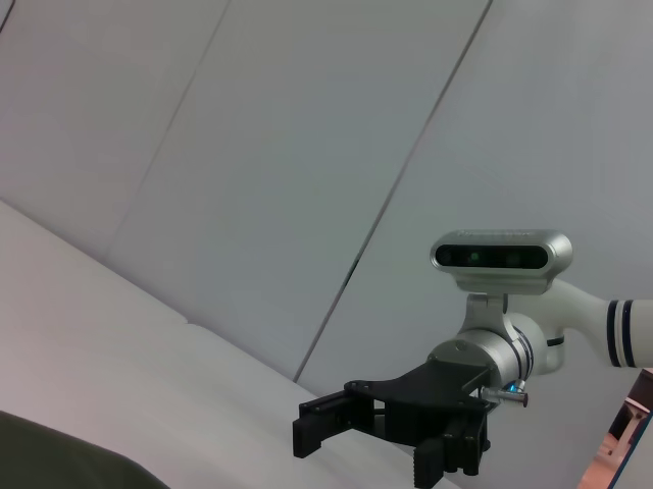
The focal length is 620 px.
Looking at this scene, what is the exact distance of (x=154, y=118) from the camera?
40.51 inches

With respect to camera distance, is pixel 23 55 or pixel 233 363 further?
pixel 23 55

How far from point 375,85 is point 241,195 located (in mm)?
264

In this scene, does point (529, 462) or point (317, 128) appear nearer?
point (529, 462)

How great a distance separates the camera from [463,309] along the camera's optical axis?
2.797 feet

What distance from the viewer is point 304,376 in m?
0.913

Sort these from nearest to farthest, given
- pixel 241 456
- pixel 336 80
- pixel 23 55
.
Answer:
pixel 241 456, pixel 336 80, pixel 23 55

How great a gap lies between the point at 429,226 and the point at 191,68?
0.468m

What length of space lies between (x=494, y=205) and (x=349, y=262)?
0.715ft

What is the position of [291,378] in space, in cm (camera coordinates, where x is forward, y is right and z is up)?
(91.7, -4.2, -19.2)

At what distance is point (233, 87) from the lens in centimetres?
98.9

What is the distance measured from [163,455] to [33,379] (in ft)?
0.429

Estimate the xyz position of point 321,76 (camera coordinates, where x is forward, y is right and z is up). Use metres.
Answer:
(0.941, 0.003, 0.260)

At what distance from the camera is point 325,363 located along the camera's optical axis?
0.907m

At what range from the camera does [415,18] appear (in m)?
0.900

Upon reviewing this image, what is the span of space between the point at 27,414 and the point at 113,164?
64.1 cm

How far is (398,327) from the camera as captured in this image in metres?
0.879

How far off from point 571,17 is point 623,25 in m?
0.065

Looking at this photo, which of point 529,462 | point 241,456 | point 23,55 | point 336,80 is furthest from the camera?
point 23,55

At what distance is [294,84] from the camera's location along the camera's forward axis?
955mm

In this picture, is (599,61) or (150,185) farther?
(150,185)

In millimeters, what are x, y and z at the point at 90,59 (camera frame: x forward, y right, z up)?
(1074, -392, 325)

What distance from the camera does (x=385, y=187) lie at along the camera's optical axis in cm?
89.9
